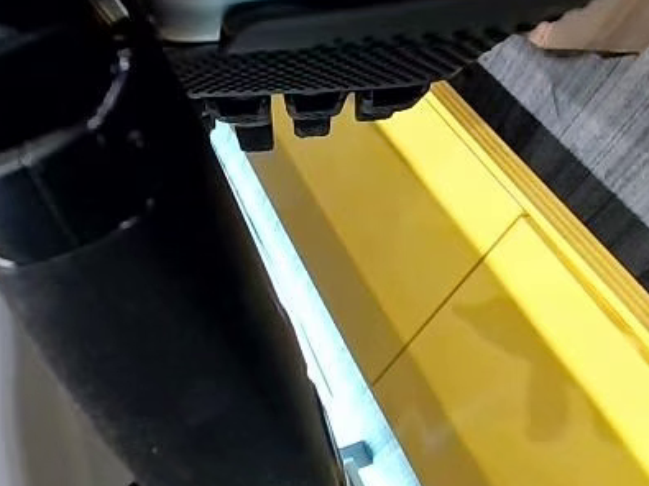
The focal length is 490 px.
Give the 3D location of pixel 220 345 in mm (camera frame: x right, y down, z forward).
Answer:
(-15, 14, 69)

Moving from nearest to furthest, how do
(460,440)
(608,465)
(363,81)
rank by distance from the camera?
(363,81)
(608,465)
(460,440)

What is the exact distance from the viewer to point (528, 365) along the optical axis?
2.053 ft

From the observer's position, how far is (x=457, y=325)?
0.718m

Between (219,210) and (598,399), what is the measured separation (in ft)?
1.970

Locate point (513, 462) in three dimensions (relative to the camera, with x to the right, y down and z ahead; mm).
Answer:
(242, 283, 656)

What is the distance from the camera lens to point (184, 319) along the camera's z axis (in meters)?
0.064

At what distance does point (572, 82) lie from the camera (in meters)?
0.758

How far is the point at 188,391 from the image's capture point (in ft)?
0.227

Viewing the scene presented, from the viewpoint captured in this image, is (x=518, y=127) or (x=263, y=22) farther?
(x=518, y=127)

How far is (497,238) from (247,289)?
0.612 m

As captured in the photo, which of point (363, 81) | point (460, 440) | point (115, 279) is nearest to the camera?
point (115, 279)

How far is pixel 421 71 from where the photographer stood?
7.4 centimetres

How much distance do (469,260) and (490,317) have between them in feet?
0.261

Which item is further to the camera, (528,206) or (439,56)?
(528,206)

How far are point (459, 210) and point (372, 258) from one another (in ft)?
0.693

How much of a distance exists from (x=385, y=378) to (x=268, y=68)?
855 millimetres

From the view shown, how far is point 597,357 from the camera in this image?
55.3 cm

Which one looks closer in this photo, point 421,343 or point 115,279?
point 115,279

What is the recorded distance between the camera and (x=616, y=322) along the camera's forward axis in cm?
53.3

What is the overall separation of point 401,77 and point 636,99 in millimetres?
738

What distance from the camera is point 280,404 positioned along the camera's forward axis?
80mm

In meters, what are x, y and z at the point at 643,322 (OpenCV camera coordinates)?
(0.311, 0.079, 0.524)
